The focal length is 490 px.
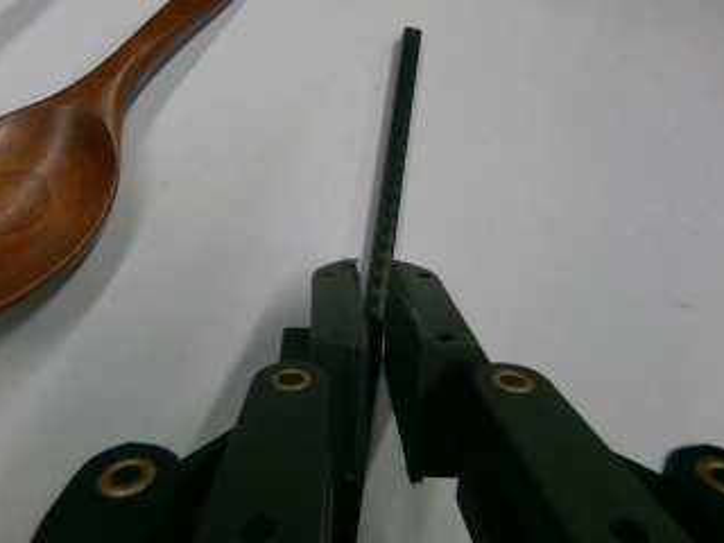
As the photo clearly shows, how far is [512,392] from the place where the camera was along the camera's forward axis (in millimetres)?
67

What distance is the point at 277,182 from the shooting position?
0.133 m

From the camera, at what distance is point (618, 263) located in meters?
0.141

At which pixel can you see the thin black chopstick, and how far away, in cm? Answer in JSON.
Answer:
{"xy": [397, 159], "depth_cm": 13.9}

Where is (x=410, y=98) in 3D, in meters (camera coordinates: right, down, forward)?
(0.015, -0.053, 0.153)

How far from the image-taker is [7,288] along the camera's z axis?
9.1cm

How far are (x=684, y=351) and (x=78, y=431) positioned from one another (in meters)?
0.144

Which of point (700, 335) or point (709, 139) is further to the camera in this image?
point (709, 139)

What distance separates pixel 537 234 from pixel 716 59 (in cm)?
12.6

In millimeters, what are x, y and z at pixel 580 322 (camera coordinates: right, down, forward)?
(55, 13, 129)

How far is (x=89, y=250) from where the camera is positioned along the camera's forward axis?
0.113 metres

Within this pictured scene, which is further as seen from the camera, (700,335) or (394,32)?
(394,32)

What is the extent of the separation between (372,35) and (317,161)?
6.2 cm

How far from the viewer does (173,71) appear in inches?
5.72

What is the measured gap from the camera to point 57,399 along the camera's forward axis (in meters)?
0.097

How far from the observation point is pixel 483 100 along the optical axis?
16.3 centimetres

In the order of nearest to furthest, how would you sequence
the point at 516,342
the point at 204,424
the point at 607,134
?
the point at 204,424
the point at 516,342
the point at 607,134

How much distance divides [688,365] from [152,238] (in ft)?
0.453
